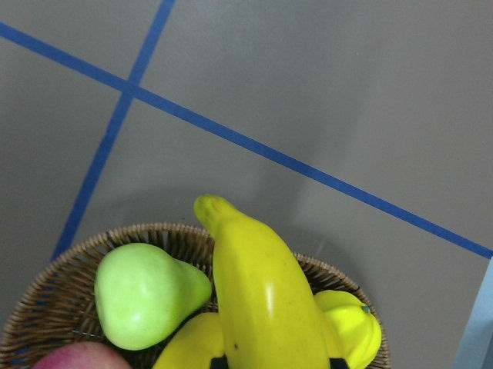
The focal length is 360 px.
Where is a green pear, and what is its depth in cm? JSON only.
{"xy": [147, 296], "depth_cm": 23.1}
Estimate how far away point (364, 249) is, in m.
0.353
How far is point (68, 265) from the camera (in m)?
0.258
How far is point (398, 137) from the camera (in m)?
0.356
